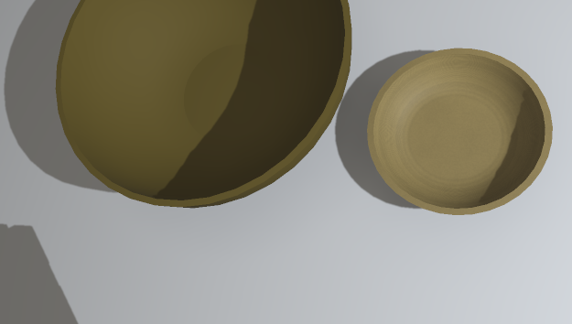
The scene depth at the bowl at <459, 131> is 27 centimeters.
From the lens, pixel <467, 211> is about 25 centimeters away.
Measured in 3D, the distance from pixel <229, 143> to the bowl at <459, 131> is 12 centimeters.
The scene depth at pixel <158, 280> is 30 centimeters.
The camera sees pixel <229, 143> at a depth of 30 centimeters.
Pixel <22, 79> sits 36 centimeters from the camera.
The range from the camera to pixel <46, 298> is 31 centimeters.
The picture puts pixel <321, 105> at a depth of 27 centimeters.
